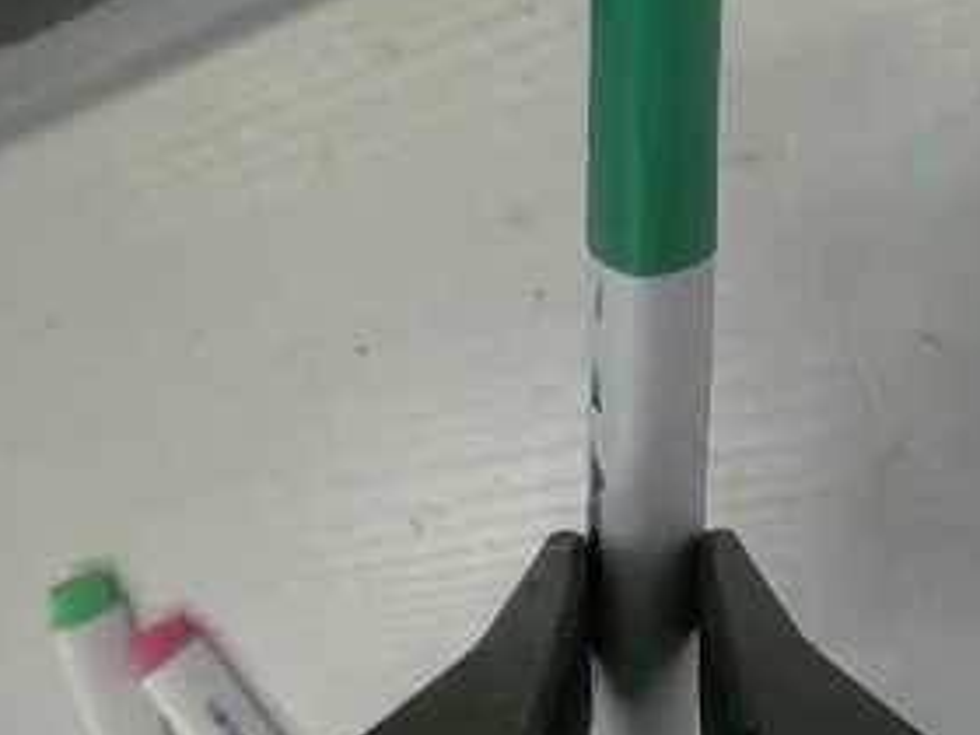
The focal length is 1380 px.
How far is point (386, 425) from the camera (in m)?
0.23
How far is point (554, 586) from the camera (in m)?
0.12
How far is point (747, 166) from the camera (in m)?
0.20
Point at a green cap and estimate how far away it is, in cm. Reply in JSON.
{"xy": [652, 218], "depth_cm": 12.8}
